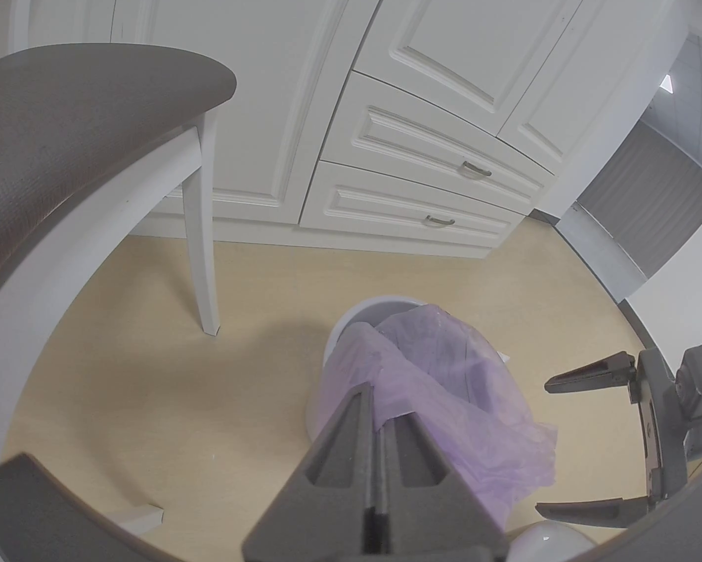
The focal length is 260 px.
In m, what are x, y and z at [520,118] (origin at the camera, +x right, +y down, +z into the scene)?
(0.417, -0.398, 0.477)

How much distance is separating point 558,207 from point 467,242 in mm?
1788

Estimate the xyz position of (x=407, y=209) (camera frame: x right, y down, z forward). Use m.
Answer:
(0.150, -0.190, 0.655)

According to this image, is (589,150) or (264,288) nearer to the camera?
(264,288)

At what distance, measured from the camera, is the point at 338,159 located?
492mm

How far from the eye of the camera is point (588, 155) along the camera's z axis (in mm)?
1327

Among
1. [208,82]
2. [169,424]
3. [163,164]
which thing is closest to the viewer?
[208,82]

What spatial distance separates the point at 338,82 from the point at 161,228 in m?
0.502

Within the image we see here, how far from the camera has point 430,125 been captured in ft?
1.524

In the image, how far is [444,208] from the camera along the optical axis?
68.2 centimetres

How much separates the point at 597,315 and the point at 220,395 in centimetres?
188.0

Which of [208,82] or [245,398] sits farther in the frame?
[245,398]

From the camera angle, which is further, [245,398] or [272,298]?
[272,298]

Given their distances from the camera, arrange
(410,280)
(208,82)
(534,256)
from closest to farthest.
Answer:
(208,82) → (410,280) → (534,256)

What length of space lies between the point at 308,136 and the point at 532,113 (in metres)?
0.561

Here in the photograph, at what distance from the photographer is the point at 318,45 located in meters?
0.306

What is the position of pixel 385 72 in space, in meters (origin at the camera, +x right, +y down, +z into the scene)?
(0.054, -0.364, 0.362)

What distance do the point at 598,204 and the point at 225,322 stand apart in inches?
295.18

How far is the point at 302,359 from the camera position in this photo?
0.500 metres

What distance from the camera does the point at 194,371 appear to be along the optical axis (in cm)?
40.9

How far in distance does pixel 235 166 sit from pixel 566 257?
85.31 inches

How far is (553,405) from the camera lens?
23.97 inches

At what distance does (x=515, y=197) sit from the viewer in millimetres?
712
